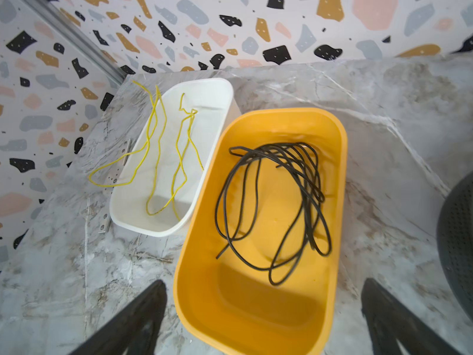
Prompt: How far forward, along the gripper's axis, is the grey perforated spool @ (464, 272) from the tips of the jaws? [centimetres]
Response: 6.4 cm in the pointing direction.

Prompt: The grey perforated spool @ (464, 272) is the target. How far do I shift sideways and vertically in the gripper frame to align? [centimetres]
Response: It's 18.9 cm to the right and 7.2 cm down.

